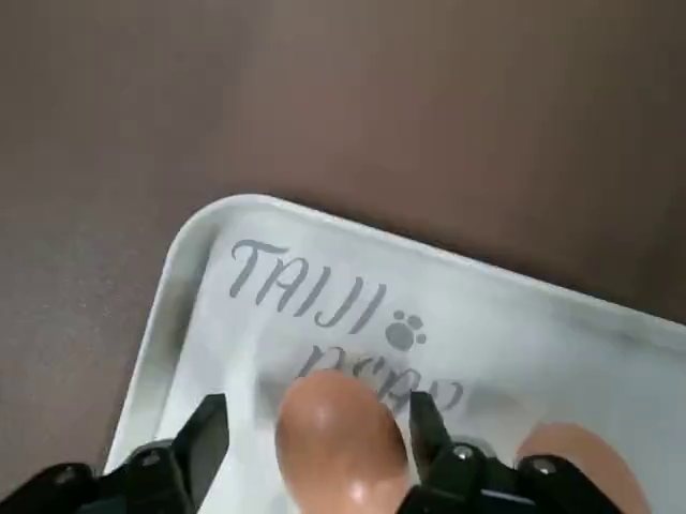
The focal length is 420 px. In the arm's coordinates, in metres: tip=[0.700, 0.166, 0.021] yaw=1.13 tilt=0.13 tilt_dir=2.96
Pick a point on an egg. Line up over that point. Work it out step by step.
Egg: at (340, 436)
Spot straight below the gripper: (321, 404)
Gap right in the picture: about 0.008 m
Gap up in the picture: about -0.002 m
Picture right, in the arm's axes = (cos(yaw), sin(yaw)) = (cos(1.13), sin(1.13)) = (0.427, 0.904)
Picture up, in the arm's axes = (-sin(yaw), cos(yaw)) = (-0.904, 0.427)
Move = gap right * picture right + gap up * picture up = 0.008 * (0.427, 0.904) + (-0.002) * (-0.904, 0.427) = (0.005, 0.006) m
Goal = tip + move = (0.700, 0.166) + (0.005, 0.006) = (0.705, 0.172) m
Length of the move = sqrt(0.005^2 + 0.006^2) = 0.008 m
Lined up before moving (within 0.02 m)? 0.008 < 0.02, so yes
